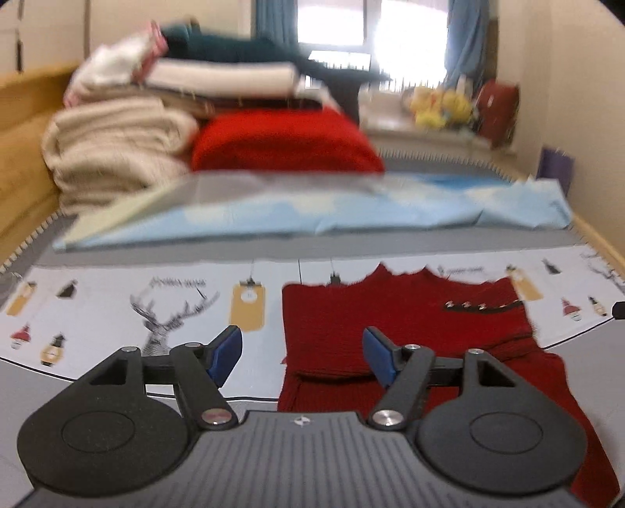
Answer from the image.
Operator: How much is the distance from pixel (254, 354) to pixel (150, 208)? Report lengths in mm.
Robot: 526 mm
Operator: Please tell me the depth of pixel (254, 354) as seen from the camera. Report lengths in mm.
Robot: 421 mm
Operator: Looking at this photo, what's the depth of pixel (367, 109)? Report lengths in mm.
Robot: 1300 mm
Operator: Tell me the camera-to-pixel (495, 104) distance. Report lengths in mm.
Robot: 1139 mm
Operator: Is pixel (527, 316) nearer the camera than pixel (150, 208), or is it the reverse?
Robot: pixel (527, 316)
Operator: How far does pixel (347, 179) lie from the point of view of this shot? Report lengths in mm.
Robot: 824 mm
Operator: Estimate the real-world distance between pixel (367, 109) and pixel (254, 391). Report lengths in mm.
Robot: 1380 mm
